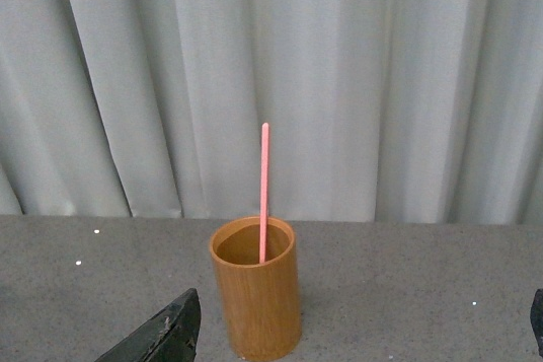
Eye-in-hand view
How long is the cup located at (259, 292) please?
a. 24 cm b. 15 cm

b

Would you say the cup located at (259, 292) is wider than 20 cm?
a. No b. Yes

a

the depth at the cup located at (259, 292)?
a. 23 cm b. 59 cm c. 37 cm d. 94 cm

c

